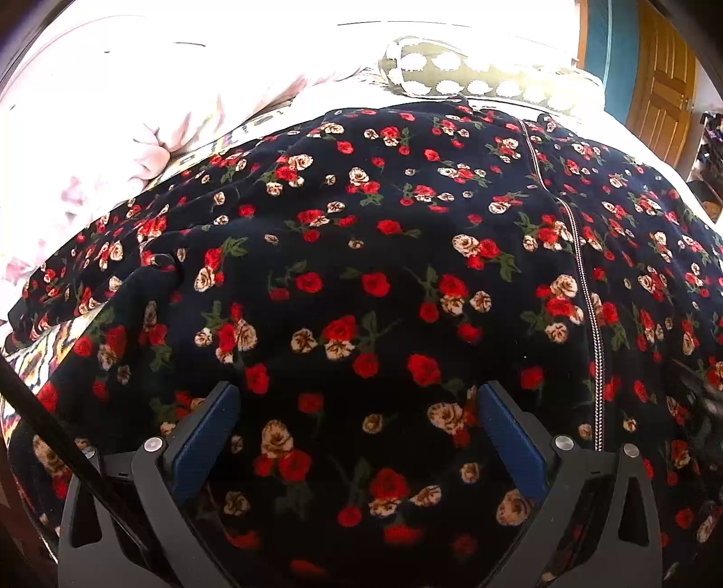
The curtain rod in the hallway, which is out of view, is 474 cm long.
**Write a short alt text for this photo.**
Gripper jaws in front of a dark rose-print garment laid out on a bed.

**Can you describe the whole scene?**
A dark garment printed with red and cream roses is spread across a bed, with a pale line of trim or a zipper running down it. A pillow with white shapes on it lies at the far end, and pale pink floral fabric is on the left. A wooden door shows in the background, and two gripper jaws with blue pads reach in from the bottom.

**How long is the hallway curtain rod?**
The hallway curtain rod is 474 cm long.

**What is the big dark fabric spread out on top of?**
A bed with patterned bedding

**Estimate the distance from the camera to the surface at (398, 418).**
The photo places the surface at (398, 418) at a depth of 3.7in.

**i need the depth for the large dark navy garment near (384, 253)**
The camera is separated from the large dark navy garment near (384, 253) by 5.4in.

